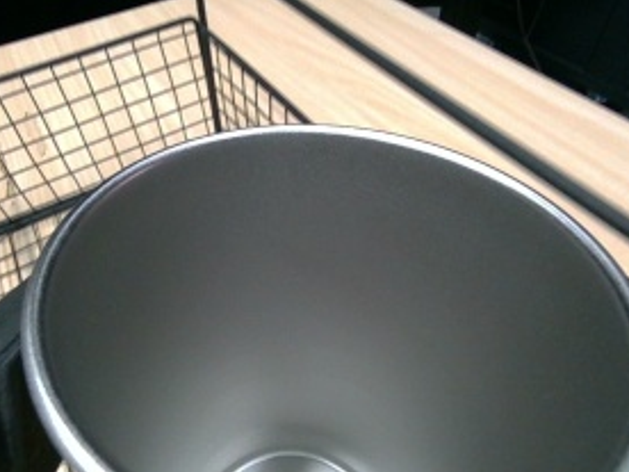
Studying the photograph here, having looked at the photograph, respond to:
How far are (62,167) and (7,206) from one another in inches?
1.52

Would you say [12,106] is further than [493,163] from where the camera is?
Yes

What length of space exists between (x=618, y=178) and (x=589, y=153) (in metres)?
0.022

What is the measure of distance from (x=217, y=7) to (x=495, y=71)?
239 mm

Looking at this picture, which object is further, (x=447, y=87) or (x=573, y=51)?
(x=573, y=51)

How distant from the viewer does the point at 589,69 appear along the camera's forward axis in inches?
54.41

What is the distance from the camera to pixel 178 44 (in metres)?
0.383

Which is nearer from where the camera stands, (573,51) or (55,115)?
(55,115)

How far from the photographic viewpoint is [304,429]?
0.367ft

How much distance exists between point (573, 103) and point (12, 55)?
412 millimetres

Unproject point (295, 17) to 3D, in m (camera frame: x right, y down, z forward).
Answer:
(-0.017, -0.182, 0.409)

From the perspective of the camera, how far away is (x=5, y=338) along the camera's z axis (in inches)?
2.37

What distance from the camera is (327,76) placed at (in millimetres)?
348

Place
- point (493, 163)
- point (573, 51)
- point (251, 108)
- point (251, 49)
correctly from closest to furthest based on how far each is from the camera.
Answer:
point (493, 163)
point (251, 108)
point (251, 49)
point (573, 51)

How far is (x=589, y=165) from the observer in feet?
0.933

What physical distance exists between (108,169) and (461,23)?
1.363 meters

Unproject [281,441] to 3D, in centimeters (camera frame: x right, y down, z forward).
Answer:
(-0.8, 4.7, 11.3)

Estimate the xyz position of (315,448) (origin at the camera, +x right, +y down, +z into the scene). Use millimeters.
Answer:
(0, 48, 113)

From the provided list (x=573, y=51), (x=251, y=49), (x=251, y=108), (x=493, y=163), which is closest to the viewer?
(x=493, y=163)

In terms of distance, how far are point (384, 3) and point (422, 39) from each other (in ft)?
0.224

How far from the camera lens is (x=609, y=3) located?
127.9 centimetres

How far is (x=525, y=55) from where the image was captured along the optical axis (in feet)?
4.844

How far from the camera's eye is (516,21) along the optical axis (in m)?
1.446
